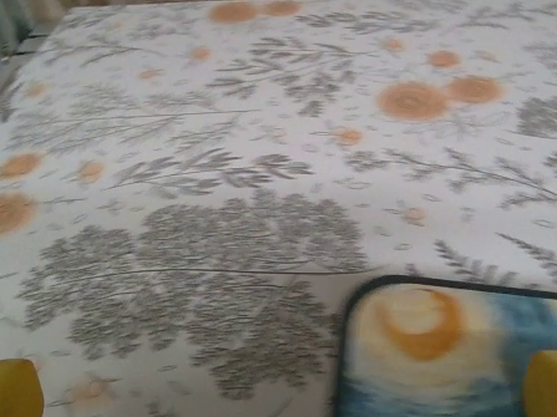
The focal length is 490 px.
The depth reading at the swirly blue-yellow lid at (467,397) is 4.1 inches.
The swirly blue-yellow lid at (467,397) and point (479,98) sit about 9.2 inches from each other.
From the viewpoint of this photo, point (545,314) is 4.5 inches away.
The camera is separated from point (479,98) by 11.6 inches.
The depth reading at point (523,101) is 11.5 inches.
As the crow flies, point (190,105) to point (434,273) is 7.3 inches.
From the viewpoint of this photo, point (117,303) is 8.3 inches away.
